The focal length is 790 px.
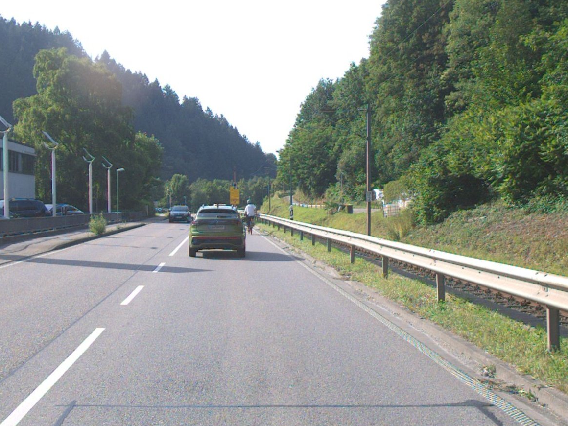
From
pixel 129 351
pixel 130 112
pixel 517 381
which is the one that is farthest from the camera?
pixel 130 112

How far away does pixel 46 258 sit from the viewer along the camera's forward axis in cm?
2174

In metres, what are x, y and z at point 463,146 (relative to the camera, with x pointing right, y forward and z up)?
(9.12, 40.71, 3.23)

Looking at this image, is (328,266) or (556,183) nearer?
(328,266)

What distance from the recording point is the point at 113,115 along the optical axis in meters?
75.8

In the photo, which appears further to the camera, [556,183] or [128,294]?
[556,183]

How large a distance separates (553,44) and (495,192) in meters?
11.4

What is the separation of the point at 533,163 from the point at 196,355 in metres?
28.8

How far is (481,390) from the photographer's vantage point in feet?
21.9

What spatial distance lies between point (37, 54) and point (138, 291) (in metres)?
64.9

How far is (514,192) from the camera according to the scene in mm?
37744

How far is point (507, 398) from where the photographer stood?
641 cm

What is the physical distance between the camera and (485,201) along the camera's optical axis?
143ft

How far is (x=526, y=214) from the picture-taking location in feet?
118

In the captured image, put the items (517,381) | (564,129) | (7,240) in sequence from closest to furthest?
(517,381) → (7,240) → (564,129)

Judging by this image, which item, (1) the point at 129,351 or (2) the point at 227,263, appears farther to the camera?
(2) the point at 227,263

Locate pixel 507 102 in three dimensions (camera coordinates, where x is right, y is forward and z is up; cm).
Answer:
(1155, 4172, 550)

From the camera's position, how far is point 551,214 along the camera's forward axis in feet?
110

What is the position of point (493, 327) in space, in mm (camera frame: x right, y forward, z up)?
(2377, 9143, -1240)

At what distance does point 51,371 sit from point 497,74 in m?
38.7

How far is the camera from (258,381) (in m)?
6.95

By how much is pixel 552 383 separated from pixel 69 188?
7040cm

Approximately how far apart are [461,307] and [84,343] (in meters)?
5.38
